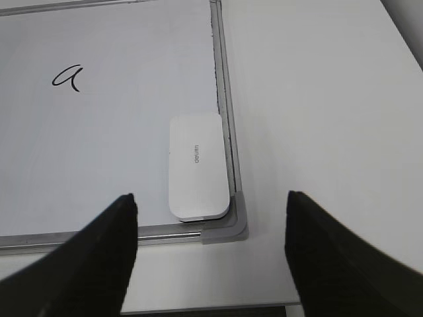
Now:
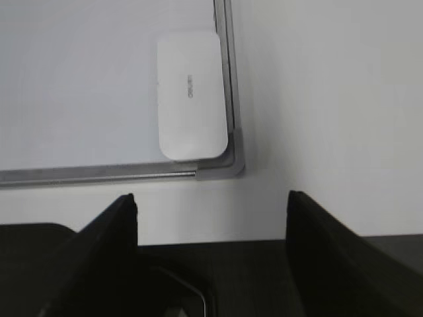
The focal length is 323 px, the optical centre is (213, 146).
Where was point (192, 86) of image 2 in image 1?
[197, 156]
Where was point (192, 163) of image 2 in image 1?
[197, 224]
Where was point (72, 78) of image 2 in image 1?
[94, 154]
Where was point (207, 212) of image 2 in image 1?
[212, 272]
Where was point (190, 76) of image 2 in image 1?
[196, 145]
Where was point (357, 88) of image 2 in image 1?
[345, 157]
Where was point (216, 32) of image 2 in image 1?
[219, 114]
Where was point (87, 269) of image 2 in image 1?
on the gripper
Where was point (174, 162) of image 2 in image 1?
[181, 223]
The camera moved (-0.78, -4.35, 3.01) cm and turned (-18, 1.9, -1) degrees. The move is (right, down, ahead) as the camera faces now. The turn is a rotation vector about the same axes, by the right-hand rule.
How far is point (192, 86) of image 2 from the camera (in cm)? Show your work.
Match in image 1: (197, 156)
Lens distortion: small
Without the rotation = (197, 156) rotated by (18, -1.9, 1) degrees = (186, 51)
Shift in y = 51 - 86 = -35 px
Pixels from centre = 51 - 146 = -95 px
Depth = (focal length × move down - pixels from centre × move ahead) / shift = (323 × (-4.35) - (-95) × 3.01) / (-35) = (-1405.05 - (-285.95)) / (-35) = -1119.1 / (-35) = 32.0 cm
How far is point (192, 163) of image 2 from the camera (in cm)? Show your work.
Match in image 1: (197, 224)
Lens distortion: small
Without the rotation = (197, 224) rotated by (18, -1.9, 1) degrees = (186, 121)
Shift in y = 121 - 163 = -42 px
Pixels from centre = 121 - 146 = -25 px
Depth = (focal length × move down - pixels from centre × move ahead) / shift = (323 × (-4.35) - (-25) × 3.01) / (-42) = (-1405.05 - (-75.25)) / (-42) = -1329.8 / (-42) = 31.7 cm
